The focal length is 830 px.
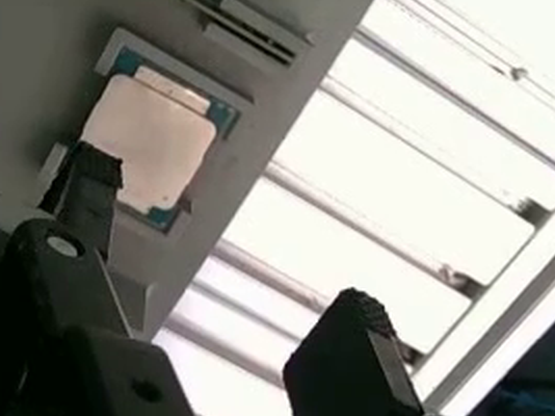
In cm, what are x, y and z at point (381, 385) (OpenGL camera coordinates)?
(1.7, -2.9, -13.5)

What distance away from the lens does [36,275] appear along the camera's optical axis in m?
0.10

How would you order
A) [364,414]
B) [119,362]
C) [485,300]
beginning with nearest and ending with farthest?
[119,362]
[364,414]
[485,300]

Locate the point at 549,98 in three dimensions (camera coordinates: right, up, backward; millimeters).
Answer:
(102, 40, -336)

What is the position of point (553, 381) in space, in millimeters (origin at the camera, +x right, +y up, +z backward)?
(426, -272, -1319)

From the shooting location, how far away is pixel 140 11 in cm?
29.6

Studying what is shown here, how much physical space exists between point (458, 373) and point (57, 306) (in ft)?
1.00

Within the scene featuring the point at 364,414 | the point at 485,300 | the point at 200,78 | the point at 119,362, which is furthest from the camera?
the point at 485,300

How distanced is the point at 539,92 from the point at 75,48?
0.17 metres

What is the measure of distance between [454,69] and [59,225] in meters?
0.24

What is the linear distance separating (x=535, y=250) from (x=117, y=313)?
0.927 ft

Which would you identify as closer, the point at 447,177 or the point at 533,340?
the point at 447,177

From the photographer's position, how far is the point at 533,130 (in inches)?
13.35

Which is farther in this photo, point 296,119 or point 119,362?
point 296,119

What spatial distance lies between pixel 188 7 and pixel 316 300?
134 millimetres

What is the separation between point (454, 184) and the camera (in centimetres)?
34.2

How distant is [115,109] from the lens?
0.29 m

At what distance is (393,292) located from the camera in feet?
1.17

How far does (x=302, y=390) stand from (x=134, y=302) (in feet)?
0.58

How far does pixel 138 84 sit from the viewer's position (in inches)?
11.45

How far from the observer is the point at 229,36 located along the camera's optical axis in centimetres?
28.0

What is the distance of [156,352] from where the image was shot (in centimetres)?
9.4

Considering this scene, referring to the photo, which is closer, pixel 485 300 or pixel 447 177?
pixel 447 177
